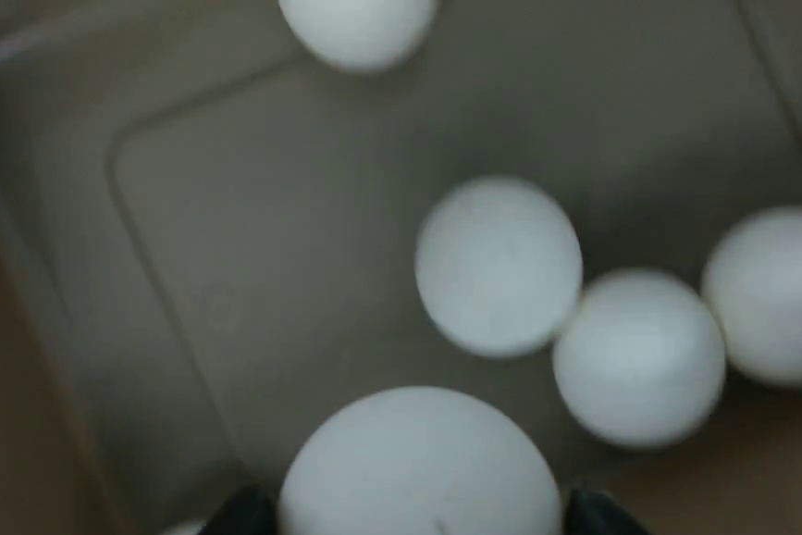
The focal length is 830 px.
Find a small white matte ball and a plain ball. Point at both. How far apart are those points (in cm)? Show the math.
Small white matte ball: at (363, 35), depth ≈ 20.0 cm
Plain ball: at (791, 276), depth ≈ 19.8 cm
Difference across the image ≈ 11.6 cm
Depth difference = 20.0 - 19.8 = 0.2 cm
Total distance = sqrt(difference across the image^2 + depth difference^2) = sqrt(11.6^2 + 0.2^2) = 11.6 cm
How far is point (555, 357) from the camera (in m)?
0.21
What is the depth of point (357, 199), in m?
0.23
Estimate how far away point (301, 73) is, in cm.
22.6
